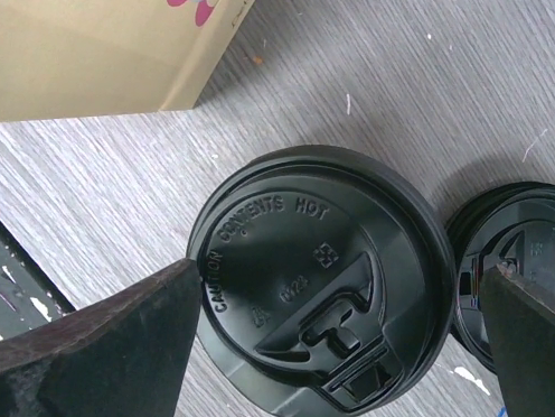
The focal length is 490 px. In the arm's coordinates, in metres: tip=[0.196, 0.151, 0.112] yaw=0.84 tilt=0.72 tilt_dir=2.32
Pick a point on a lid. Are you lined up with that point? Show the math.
Lid: pixel (320, 247)
Going straight down, the gripper lands at: (339, 273)
Gap right in the image ≈ -0.005 m
Gap up in the image ≈ 0.009 m
Image right, in the arm's axes = (cos(yaw), sin(yaw)) = (cos(0.84), sin(0.84)) = (0.667, 0.745)
Image up, in the arm's axes = (-sin(yaw), cos(yaw)) = (-0.745, 0.667)
Move = gap right × image right + gap up × image up = -0.005 × (0.667, 0.745) + 0.009 × (-0.745, 0.667) = (-0.010, 0.002) m
New position = tip + move = (0.196, 0.151) + (-0.010, 0.002) = (0.186, 0.153) m
Length of the move = √((-0.010)² + 0.002²) = 0.010 m
Lined up (within 0.02 m)? 0.010 < 0.02, so yes
